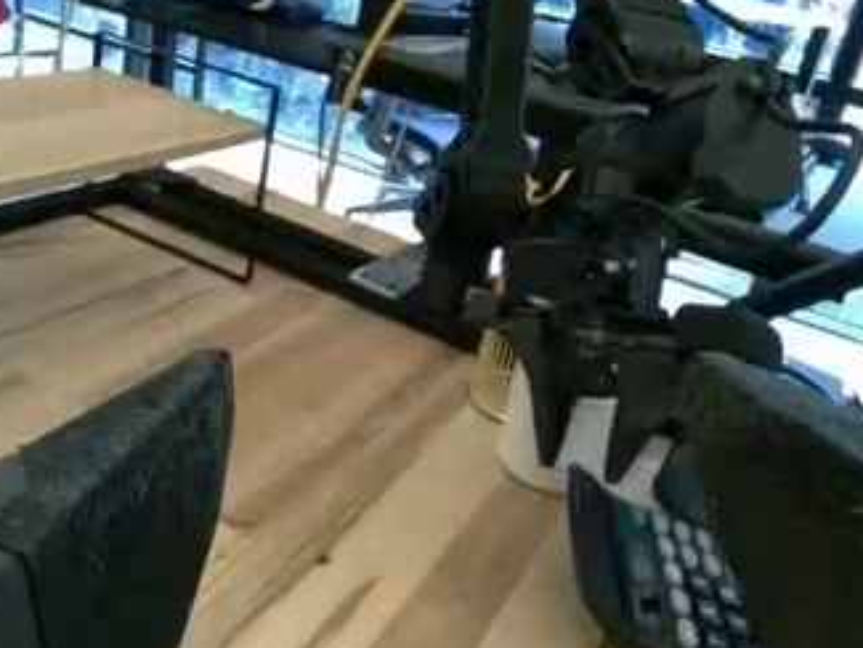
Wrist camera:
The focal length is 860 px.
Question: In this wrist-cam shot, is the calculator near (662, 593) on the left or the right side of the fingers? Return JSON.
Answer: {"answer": "right"}

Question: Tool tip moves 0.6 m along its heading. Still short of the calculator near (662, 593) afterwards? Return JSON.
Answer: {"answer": false}

